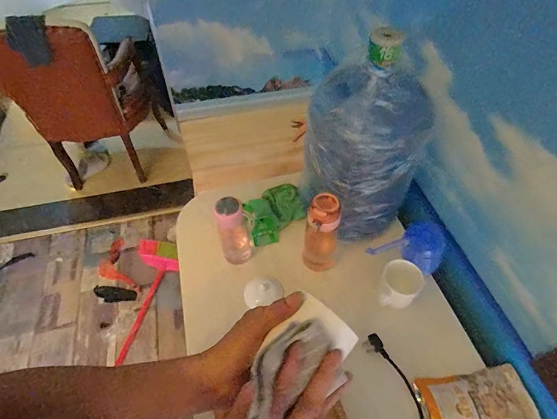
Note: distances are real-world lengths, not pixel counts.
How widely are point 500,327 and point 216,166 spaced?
1.43m

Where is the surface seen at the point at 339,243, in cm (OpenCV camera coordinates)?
(15.3, 8.5, 86.0)

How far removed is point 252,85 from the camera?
1.44 metres

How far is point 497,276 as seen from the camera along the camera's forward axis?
0.71 m

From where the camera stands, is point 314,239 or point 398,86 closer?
point 398,86

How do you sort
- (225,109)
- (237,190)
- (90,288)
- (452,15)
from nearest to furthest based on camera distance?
1. (452,15)
2. (225,109)
3. (90,288)
4. (237,190)

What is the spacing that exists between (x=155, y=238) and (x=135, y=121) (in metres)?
0.72

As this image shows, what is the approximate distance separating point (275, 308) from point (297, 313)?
0.077 feet

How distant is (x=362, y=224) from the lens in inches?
32.37

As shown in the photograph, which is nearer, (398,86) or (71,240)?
(398,86)

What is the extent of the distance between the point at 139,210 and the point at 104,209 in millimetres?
219

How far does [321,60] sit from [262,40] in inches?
10.87

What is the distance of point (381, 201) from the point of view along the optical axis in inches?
30.01

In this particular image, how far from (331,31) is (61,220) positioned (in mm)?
1764

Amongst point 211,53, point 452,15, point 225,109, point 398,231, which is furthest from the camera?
point 225,109

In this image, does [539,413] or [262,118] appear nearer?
[539,413]

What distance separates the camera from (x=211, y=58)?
50.99 inches

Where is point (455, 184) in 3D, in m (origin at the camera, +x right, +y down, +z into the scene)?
(0.411, -0.058, 0.791)

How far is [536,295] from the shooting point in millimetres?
636

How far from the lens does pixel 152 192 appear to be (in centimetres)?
203.0

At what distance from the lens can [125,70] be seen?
1.72 m

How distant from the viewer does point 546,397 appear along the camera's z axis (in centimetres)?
63.3

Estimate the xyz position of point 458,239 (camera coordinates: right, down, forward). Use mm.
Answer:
(419, 68, 793)
